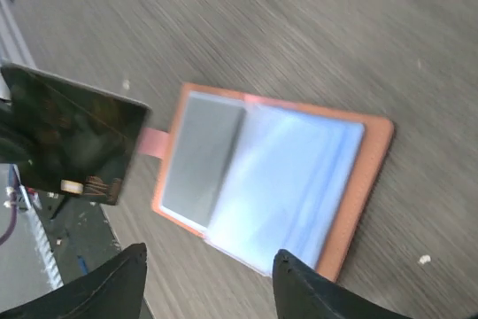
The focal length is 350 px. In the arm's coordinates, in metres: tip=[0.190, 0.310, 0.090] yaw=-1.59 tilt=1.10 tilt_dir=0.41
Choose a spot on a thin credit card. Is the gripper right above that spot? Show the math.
Thin credit card: pixel (85, 128)
Spot straight below the gripper: (292, 249)
Offset right in the picture ≈ -0.045 m
Offset up in the picture ≈ 0.056 m
Picture right, in the arm's axes = (cos(yaw), sin(yaw)) = (cos(-1.59), sin(-1.59)) = (-0.019, -1.000)
Picture up, in the arm's axes = (-sin(yaw), cos(yaw)) = (1.000, -0.019)
Move = offset right × picture right + offset up × picture up = -0.045 × (-0.019, -1.000) + 0.056 × (1.000, -0.019) = (0.057, 0.044) m
Target = tip + move = (0.190, 0.310) + (0.057, 0.044) = (0.247, 0.354) m
Length of the move = √(0.057² + 0.044²) = 0.072 m
Lined up (within 0.02 m)? 0.072 ≥ 0.02, so no
